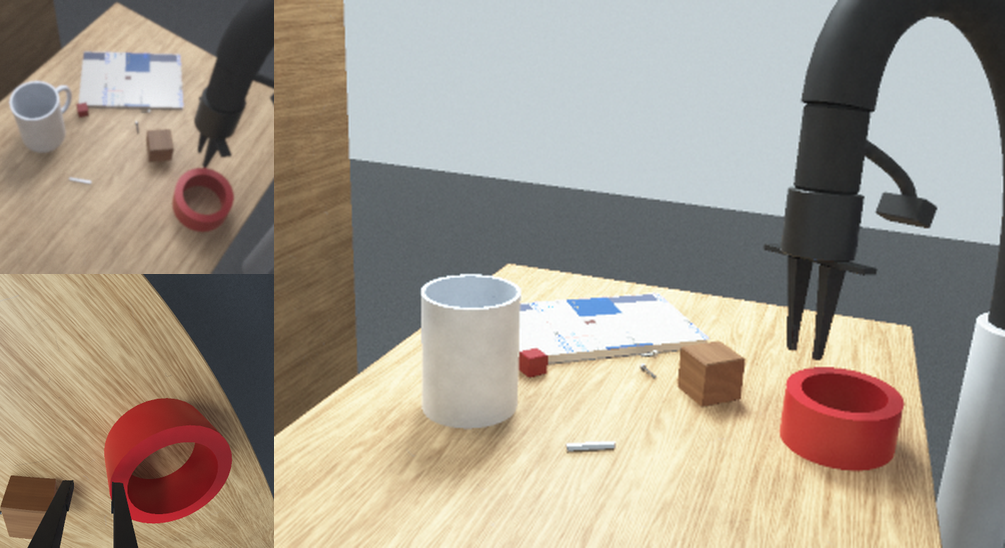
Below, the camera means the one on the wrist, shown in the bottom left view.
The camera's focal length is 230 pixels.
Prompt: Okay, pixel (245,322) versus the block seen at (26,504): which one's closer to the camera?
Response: Going with the block seen at (26,504).

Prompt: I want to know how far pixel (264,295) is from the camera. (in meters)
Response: I'd estimate 1.131 meters.

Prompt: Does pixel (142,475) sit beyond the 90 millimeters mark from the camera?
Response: yes

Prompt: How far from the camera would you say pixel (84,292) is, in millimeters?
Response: Around 148 millimeters.

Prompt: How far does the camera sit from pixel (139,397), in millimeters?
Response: Looks like 192 millimeters.

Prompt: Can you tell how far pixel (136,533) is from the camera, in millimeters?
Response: About 274 millimeters.

